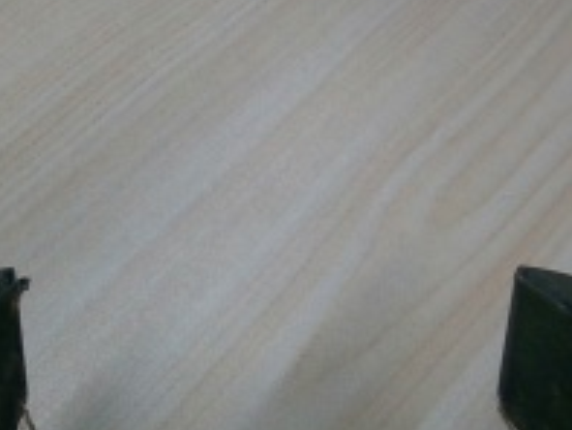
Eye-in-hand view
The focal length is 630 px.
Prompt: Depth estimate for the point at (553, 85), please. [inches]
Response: 6.7 in.

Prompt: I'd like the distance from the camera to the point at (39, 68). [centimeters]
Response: 15.3 cm, roughly.

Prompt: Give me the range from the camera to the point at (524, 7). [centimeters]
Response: Maybe 18.1 cm.

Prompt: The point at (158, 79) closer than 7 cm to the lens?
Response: Nope

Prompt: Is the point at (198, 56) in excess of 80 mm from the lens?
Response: Yep

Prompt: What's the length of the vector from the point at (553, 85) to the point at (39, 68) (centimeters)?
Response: About 12.9 cm, straight-line.

